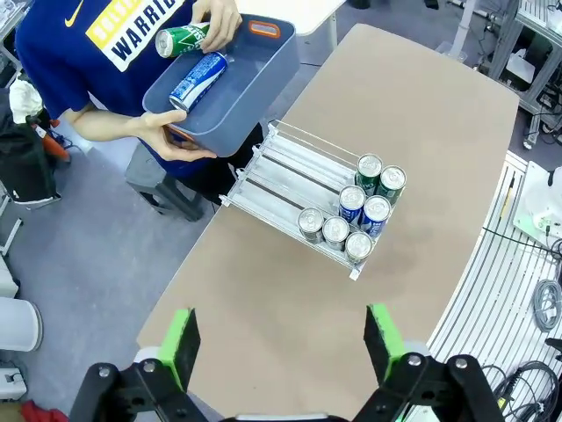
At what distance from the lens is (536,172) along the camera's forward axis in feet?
2.58

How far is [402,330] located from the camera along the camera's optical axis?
63.6 centimetres

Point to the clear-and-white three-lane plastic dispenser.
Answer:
(279,175)

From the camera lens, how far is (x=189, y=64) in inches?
22.71

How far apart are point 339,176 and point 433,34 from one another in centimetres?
200.0

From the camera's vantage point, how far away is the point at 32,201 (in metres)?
1.65

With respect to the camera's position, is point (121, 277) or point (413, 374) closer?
point (413, 374)

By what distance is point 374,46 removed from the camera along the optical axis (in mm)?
874

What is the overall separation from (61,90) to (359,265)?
2.402ft

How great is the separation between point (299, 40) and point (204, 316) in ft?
6.63

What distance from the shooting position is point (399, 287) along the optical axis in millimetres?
666

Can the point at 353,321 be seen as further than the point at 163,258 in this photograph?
No

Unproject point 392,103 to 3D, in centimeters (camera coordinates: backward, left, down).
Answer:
(-80.1, -30.4, -30.4)

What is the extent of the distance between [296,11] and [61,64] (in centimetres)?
83.9

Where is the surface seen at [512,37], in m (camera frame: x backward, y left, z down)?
(-1.170, -1.221, -0.936)

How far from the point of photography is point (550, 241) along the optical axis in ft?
2.33

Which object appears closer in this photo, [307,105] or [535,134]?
[307,105]

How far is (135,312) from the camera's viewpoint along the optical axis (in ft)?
5.37
